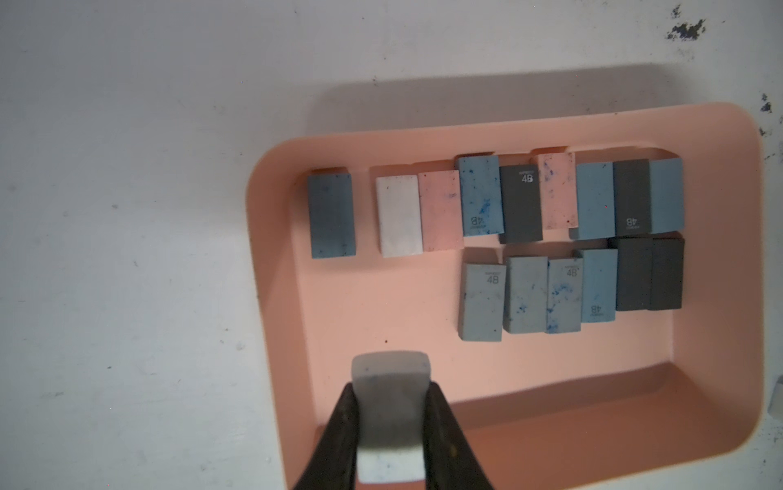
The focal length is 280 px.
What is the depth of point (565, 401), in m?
0.190
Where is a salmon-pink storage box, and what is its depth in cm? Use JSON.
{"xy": [640, 393], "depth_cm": 19.5}
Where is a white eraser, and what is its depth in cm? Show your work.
Position in the image: (395, 189)
Edge pixels: (396, 176), (402, 255)
Apparent size = sqrt((402 - 396)^2 + (255 - 176)^2) = 79 px
True size: about 4.4 cm
Distance from the camera = focal length * true size / apparent size = 280 * 4.4 / 79 = 15.6 cm
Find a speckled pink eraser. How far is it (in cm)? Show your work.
Position in the image: (439, 184)
Edge pixels: (420, 212), (461, 209)
Apparent size = sqrt((461 - 420)^2 + (212 - 209)^2) = 41 px
True size: about 2.4 cm
Distance from the camera = focal length * true size / apparent size = 280 * 2.4 / 41 = 16.4 cm
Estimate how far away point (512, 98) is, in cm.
17.4
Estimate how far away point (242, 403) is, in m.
0.169
